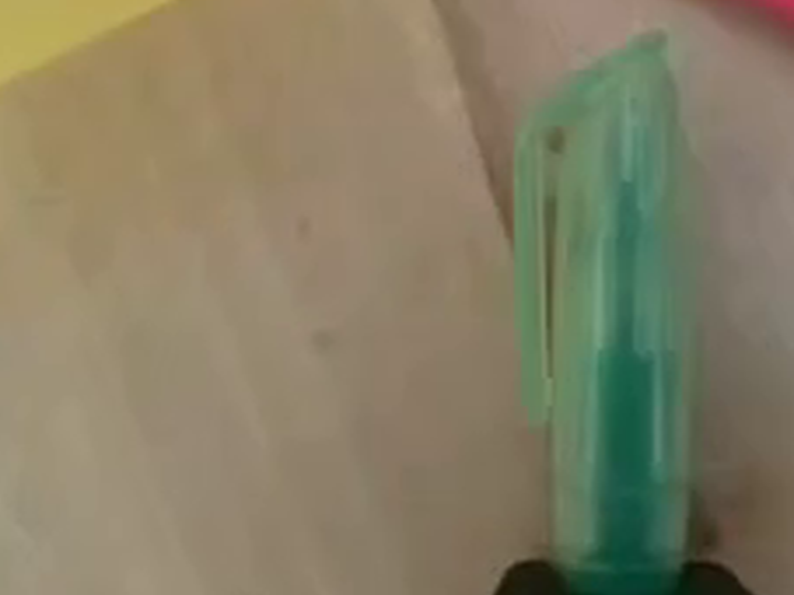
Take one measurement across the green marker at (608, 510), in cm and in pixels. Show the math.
Actual span ≈ 1.2 cm
Opposite edges: (552, 513), (689, 508)
Span in pixels = √((689 - 552)² + (513 - 508)²) = 137 px
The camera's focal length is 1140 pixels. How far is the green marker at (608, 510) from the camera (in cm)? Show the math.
Distance = focal length × actual span / span in pixels = 1140 × 1.2 / 137 = 10.0 cm
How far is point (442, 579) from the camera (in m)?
0.108
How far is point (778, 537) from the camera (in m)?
0.107
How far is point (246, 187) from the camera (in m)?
0.102
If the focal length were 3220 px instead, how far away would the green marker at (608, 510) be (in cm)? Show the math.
Distance = focal length × actual span / span in pixels = 3220 × 1.2 / 137 = 28.2 cm
